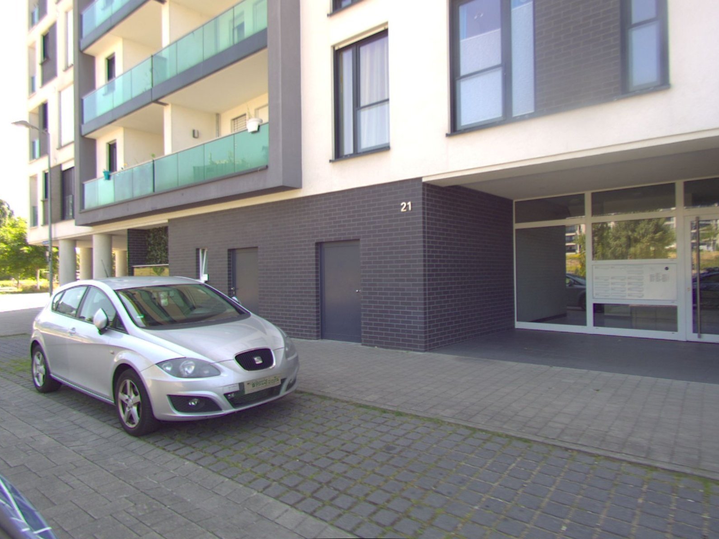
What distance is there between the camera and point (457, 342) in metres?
8.48

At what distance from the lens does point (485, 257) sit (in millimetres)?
9326

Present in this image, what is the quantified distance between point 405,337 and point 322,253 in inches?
105

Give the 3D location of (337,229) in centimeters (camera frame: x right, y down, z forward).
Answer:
(-44, -77, 893)

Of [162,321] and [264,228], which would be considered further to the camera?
[264,228]

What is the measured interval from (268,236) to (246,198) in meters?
1.15

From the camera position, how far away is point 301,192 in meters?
9.45

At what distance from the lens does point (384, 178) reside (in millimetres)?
8151

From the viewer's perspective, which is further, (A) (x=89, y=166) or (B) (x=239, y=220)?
(A) (x=89, y=166)

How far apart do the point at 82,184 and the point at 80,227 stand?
6.28ft

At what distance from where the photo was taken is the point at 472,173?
731cm

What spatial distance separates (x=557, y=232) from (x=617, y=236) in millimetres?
1534

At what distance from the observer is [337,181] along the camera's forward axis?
29.1 feet

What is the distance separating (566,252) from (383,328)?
26.2 ft

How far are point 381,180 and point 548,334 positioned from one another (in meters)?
4.89

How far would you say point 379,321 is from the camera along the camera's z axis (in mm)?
8337

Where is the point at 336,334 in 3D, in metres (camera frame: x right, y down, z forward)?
(-0.46, 1.29, 9.14)

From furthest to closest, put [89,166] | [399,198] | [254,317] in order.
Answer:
[89,166]
[399,198]
[254,317]

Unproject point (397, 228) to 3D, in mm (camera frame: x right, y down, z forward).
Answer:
(680, -706, 8054)

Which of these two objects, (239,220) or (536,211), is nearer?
(239,220)

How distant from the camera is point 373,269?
331 inches

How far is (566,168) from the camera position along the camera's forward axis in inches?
298

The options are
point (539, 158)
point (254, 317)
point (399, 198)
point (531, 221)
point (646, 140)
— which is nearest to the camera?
point (254, 317)
